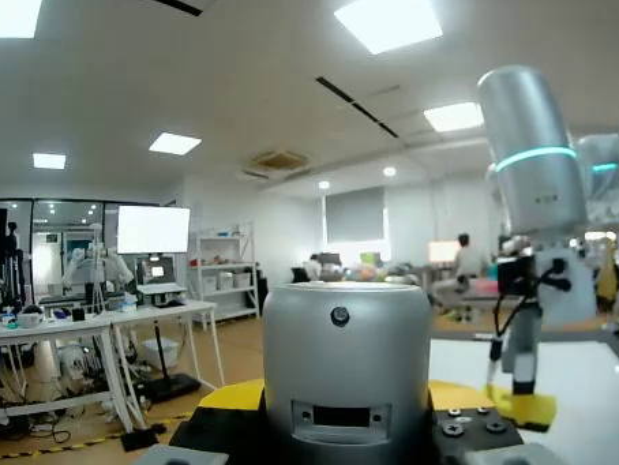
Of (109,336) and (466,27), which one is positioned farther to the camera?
(466,27)

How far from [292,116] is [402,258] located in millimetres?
3251

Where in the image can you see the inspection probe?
(346, 329)

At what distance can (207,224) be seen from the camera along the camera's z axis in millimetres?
4933

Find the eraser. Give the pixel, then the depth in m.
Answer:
(521, 411), 0.208 m

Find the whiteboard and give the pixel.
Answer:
(591, 446)

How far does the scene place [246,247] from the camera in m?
5.425

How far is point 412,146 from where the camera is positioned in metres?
3.912

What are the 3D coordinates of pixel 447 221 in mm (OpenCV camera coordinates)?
(2401, -224, 4643)

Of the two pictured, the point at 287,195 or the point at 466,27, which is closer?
the point at 466,27

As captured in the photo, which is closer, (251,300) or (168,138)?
(168,138)

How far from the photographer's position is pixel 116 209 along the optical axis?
4.499 meters

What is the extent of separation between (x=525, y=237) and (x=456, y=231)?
4.893 metres

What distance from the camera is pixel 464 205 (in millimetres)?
4497

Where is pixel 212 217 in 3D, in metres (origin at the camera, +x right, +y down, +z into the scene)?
(-1.759, -0.289, 5.001)

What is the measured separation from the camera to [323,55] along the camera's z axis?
2.061 meters

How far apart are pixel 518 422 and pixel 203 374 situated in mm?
2687

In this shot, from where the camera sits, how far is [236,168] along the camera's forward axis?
185.99 inches

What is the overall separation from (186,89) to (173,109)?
41.3 centimetres

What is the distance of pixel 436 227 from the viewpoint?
4746 mm
